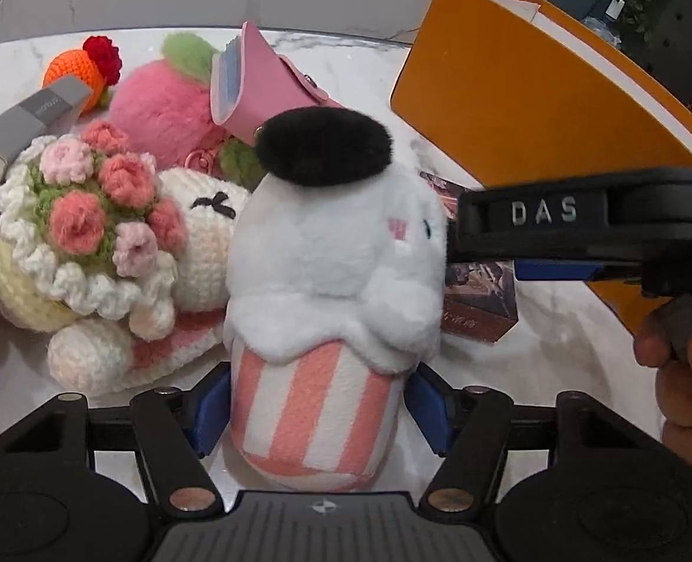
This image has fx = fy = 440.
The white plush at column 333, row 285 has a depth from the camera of 0.105 m.
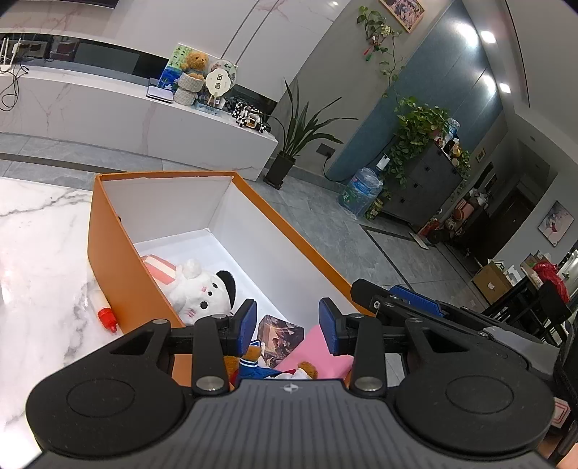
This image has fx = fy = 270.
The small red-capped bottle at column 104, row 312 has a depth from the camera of 0.210 m.
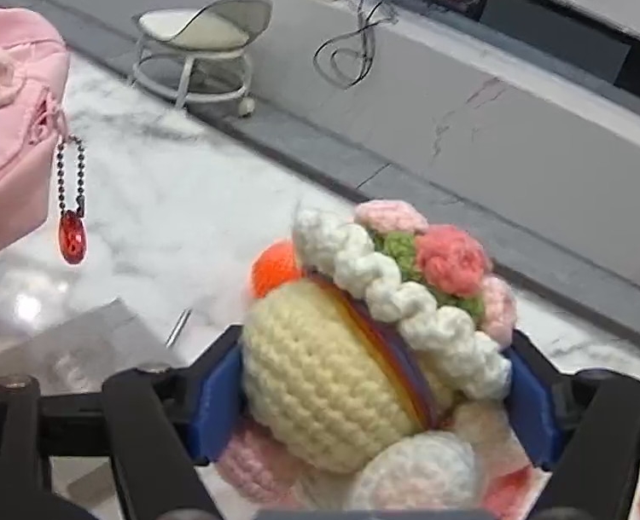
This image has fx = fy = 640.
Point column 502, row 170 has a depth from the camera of 1.374 m.
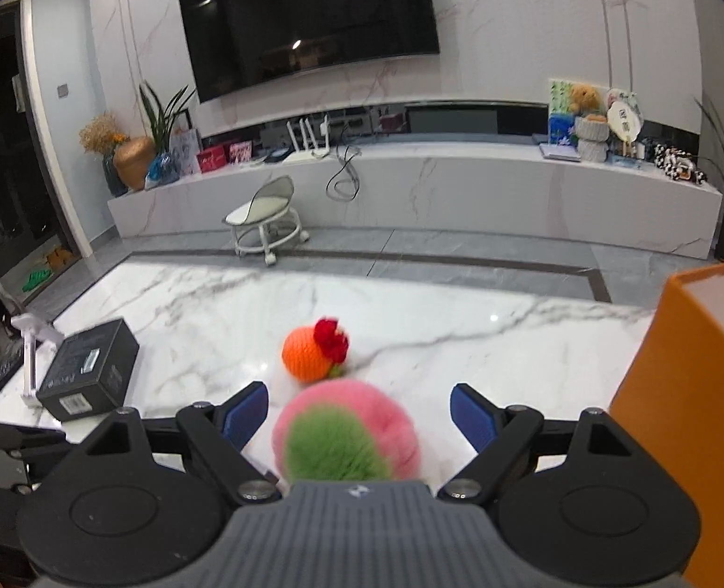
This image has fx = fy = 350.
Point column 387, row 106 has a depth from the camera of 1.349 m.
